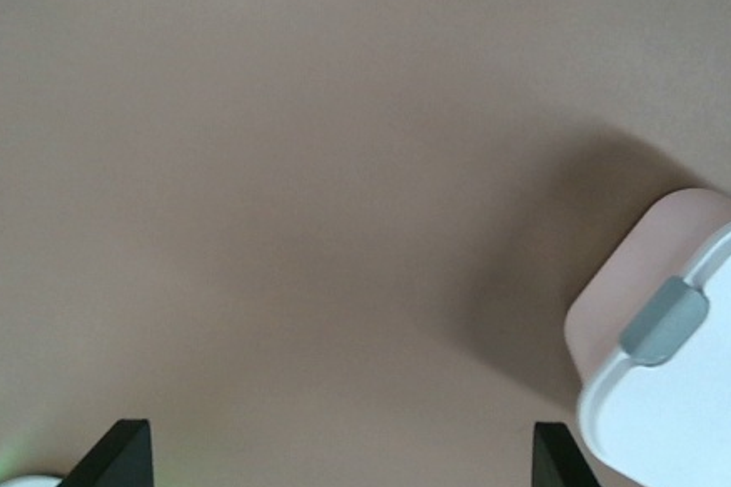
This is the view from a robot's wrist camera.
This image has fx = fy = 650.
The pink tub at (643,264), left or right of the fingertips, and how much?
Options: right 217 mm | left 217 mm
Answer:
right 217 mm
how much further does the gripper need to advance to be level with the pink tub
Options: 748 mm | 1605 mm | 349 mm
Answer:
349 mm
